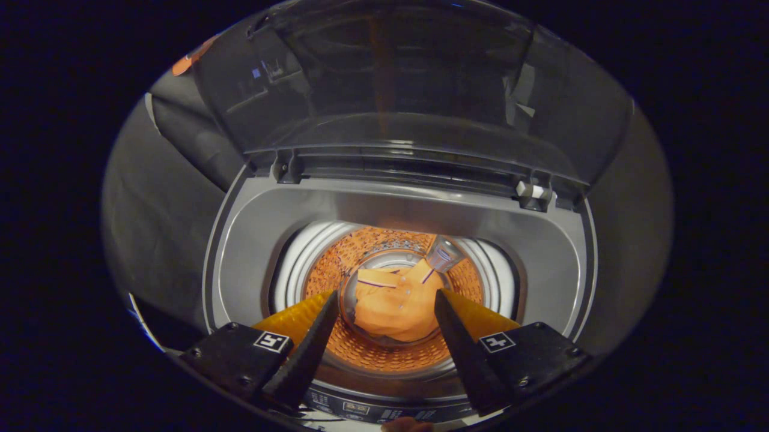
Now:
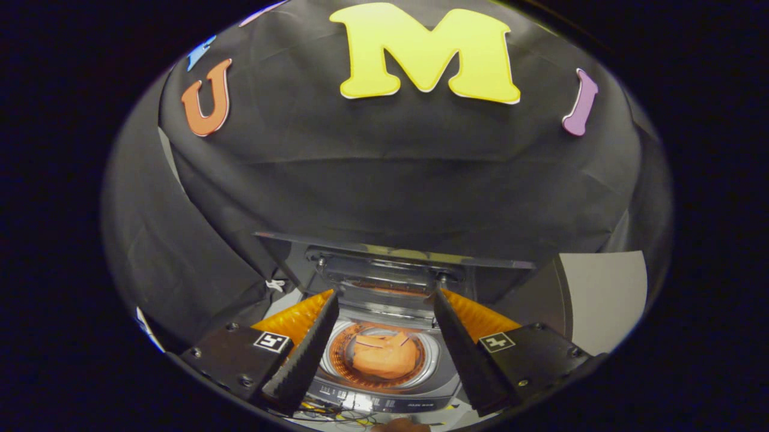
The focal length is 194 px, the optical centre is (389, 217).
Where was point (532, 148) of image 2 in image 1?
out of view
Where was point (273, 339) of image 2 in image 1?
on the gripper
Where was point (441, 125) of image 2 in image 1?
out of view
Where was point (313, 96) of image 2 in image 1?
out of view
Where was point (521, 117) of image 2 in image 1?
out of view
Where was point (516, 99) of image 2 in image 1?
out of view
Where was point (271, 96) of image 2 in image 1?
out of view
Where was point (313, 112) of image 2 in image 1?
out of view
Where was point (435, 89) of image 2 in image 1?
out of view
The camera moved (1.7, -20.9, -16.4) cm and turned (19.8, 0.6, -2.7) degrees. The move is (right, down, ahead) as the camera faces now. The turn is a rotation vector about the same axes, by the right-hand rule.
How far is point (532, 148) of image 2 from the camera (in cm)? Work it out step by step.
In image 1: out of view, so can't triangulate
Depth ≈ 35.5 cm
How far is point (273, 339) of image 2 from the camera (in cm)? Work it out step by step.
In image 1: it moves with the camera, so can't triangulate
Depth ≈ 6.2 cm
